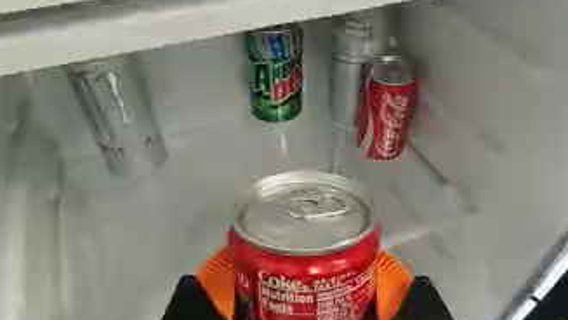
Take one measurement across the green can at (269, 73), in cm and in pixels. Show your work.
Actual size ≈ 6.2 cm
Edge pixels: (249, 73), (303, 73)
Size in the image = 303 - 249 = 54 px
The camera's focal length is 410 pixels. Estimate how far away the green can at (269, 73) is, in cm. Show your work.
Depth = focal length * actual size / size in the image = 410 * 6.2 / 54 = 47.1 cm
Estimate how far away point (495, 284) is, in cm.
42.9
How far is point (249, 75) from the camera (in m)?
0.506
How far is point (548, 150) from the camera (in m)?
0.321
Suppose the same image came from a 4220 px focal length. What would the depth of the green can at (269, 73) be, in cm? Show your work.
Depth = focal length * actual size / size in the image = 4220 * 6.2 / 54 = 484.5 cm
